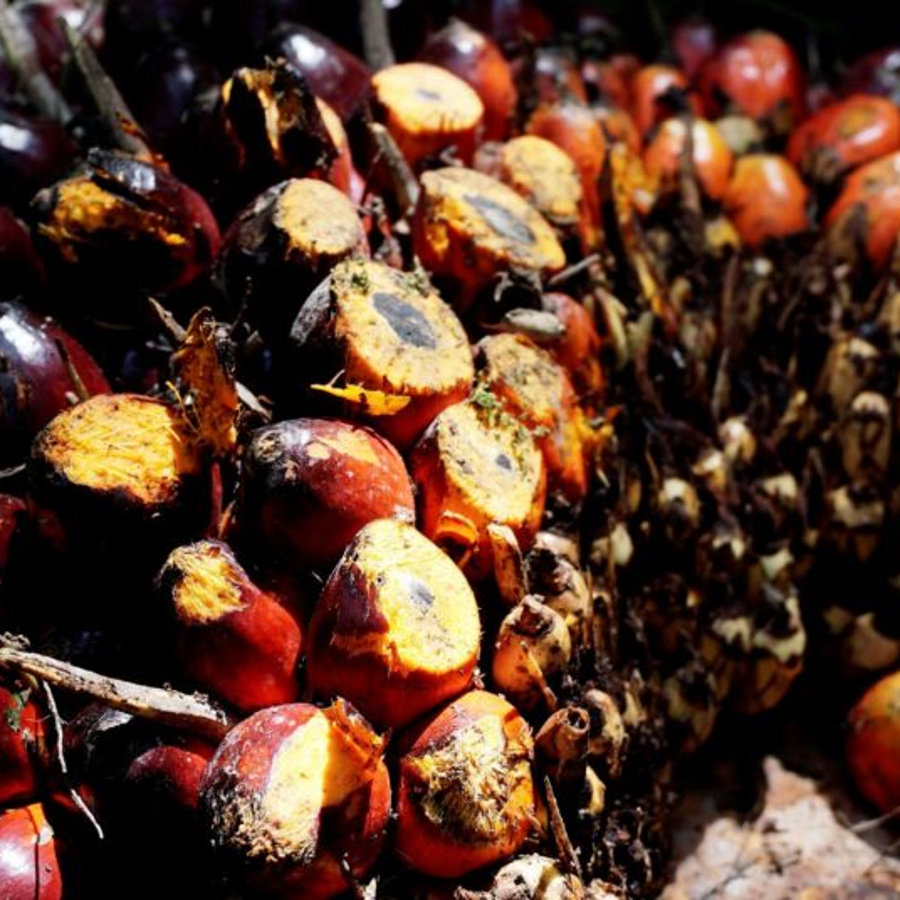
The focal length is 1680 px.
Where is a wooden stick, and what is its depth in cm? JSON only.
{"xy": [121, 694], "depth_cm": 28.1}
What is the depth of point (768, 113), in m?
0.47
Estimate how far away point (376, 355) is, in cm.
30.4
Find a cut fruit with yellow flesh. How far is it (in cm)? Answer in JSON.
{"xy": [388, 331], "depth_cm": 30.8}
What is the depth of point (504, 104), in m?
0.40
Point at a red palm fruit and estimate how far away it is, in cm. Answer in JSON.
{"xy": [393, 627], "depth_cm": 28.1}
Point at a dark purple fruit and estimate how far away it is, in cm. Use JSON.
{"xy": [123, 229], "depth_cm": 31.6}
